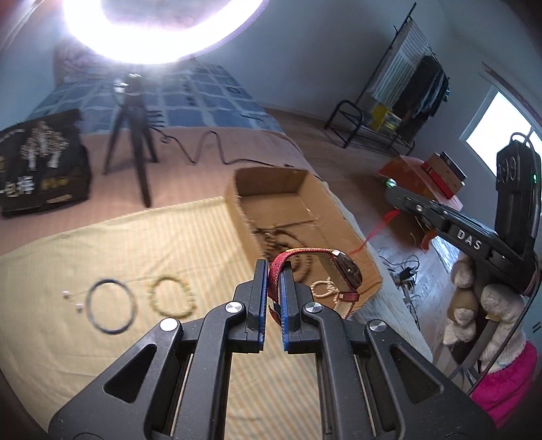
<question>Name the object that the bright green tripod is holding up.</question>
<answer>The tripod is black; it holds a ring light.</answer>
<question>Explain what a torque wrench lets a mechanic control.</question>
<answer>It lets a mechanic control how tightly a bolt or nut is turned.</answer>
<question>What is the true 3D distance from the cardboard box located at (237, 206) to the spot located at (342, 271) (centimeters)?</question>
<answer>Roughly 18.5 cm.</answer>
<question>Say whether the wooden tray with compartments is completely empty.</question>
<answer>No, there are bracelets or similar jewellery in it.</answer>
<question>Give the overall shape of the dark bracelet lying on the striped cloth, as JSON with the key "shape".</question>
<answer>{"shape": "ring"}</answer>
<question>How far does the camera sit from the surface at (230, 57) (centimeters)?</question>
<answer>120.3 cm, roughly.</answer>
